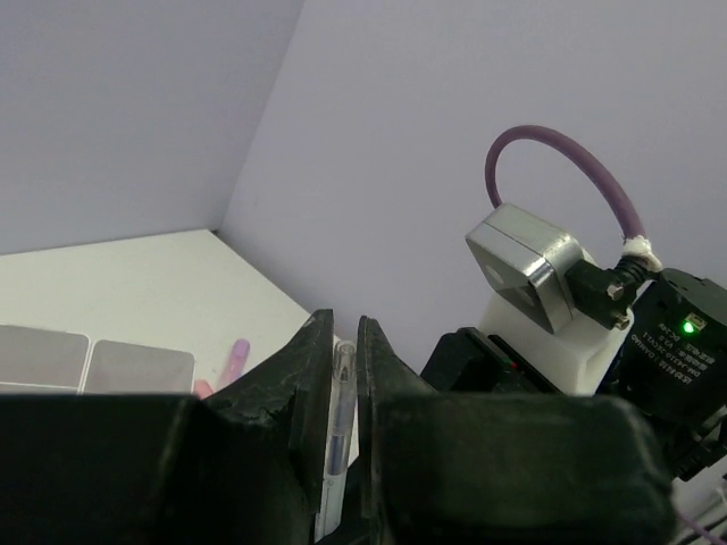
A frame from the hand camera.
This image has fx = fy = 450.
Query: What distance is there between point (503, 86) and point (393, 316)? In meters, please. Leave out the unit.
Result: 0.429
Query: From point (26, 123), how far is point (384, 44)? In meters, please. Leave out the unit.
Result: 0.531
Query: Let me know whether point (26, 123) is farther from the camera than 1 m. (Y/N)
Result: N.
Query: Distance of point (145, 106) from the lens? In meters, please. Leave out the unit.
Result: 0.660
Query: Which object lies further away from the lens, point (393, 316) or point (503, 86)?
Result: point (393, 316)
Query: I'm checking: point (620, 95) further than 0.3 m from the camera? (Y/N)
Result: Y.
